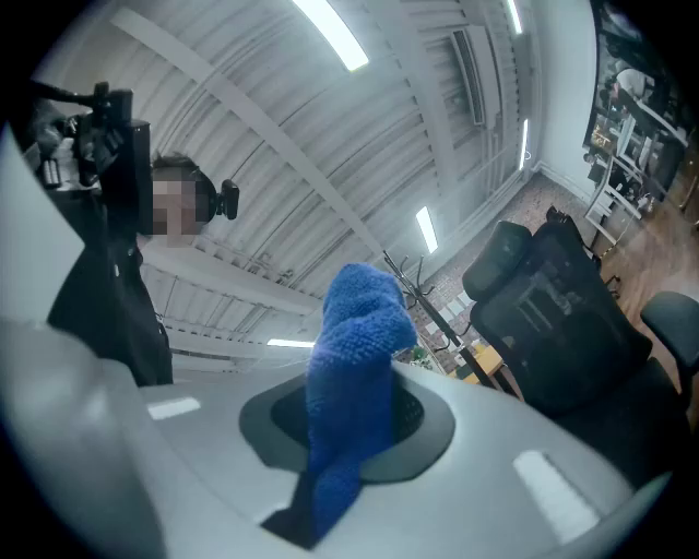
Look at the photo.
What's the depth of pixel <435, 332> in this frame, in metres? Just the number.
2.84

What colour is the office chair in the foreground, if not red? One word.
Black

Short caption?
Blue cloth held up in an office

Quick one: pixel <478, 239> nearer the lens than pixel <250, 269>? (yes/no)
no

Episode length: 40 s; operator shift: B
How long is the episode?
40 s

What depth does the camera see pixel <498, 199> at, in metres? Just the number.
2.44

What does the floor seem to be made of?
Wood, or wood-look planks

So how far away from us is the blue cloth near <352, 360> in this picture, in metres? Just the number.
0.06

